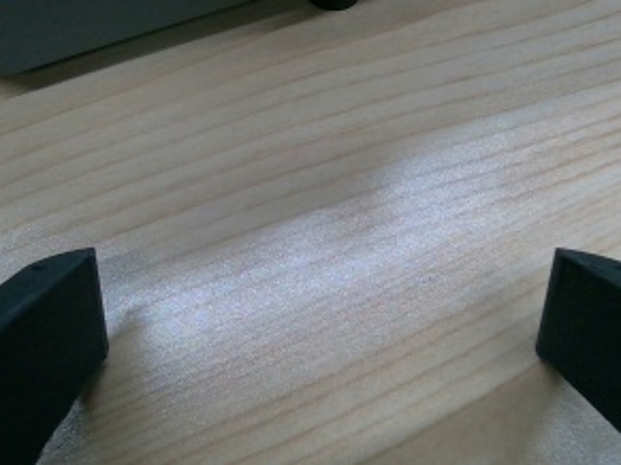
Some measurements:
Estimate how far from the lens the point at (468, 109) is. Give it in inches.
5.4 in
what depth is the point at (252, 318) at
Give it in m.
0.102 m
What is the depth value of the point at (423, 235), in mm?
115 mm
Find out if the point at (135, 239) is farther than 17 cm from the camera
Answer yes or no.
no
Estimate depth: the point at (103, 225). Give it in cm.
11.0 cm
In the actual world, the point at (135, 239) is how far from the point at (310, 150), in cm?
5.1 cm
